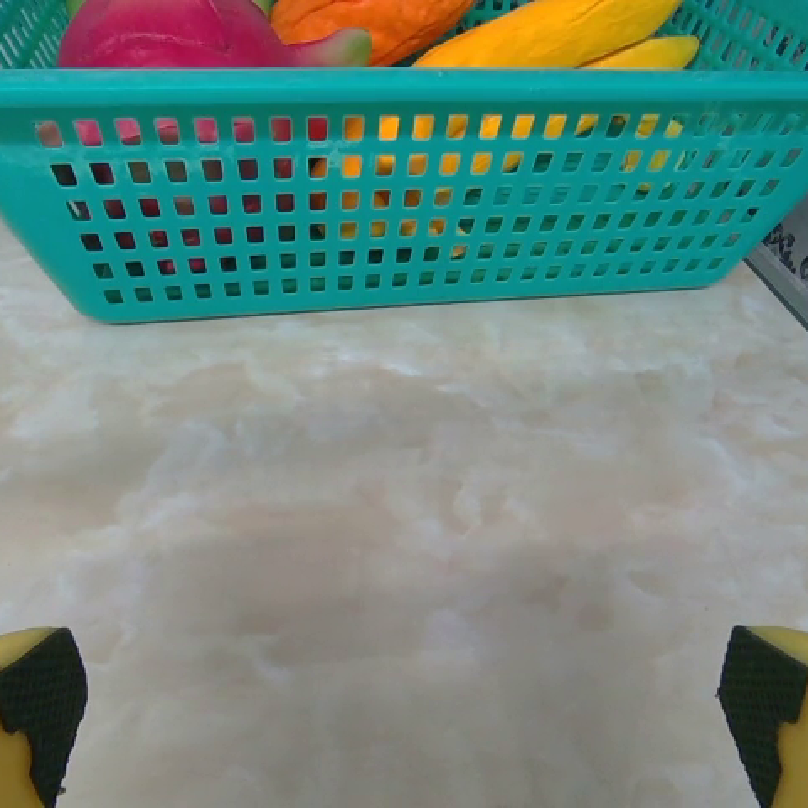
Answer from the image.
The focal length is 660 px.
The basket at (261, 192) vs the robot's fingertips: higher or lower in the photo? Higher
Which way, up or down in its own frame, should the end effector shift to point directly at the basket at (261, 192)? Up
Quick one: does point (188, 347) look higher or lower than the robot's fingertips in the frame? Higher
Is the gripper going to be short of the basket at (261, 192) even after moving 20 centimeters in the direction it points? No
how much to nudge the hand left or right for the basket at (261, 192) 1.8 inches left
